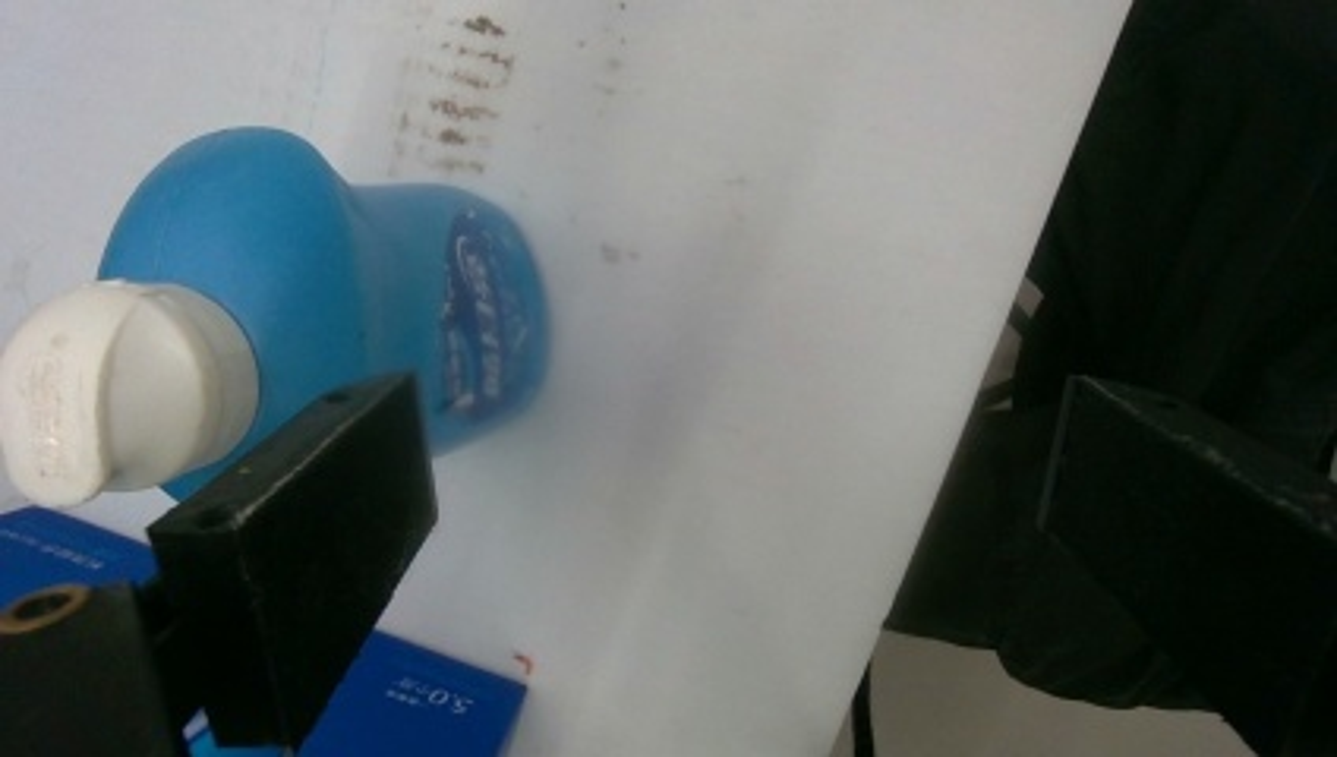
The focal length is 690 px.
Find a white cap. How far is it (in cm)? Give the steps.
Pixel: (108, 386)
Edges: (129, 282), (129, 490)
Size in pixels = 490 − 282 = 208 px
True size ≈ 3.2 cm
Distance from the camera = focal length × true size / size in pixels = 690 × 3.2 / 208 = 10.6 cm
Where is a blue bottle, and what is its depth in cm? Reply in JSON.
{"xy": [338, 316], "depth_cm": 13.2}
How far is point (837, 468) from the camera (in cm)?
28.8
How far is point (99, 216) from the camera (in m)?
0.294
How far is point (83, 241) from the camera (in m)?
0.296
